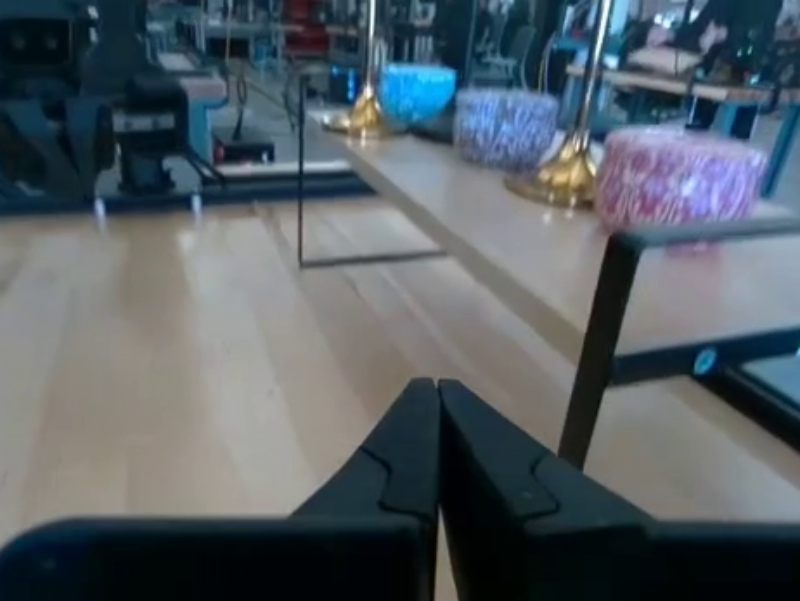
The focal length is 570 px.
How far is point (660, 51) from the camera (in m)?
3.43
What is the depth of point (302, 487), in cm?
29.8
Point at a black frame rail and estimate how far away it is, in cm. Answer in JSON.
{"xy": [714, 357], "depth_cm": 16.2}
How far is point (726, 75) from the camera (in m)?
3.31
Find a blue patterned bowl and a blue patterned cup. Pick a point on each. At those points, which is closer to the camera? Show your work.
Blue patterned bowl: at (414, 85), depth ≈ 43.3 cm
Blue patterned cup: at (503, 115), depth ≈ 31.6 cm
Comparison: 31.6 < 43.3
Answer: blue patterned cup
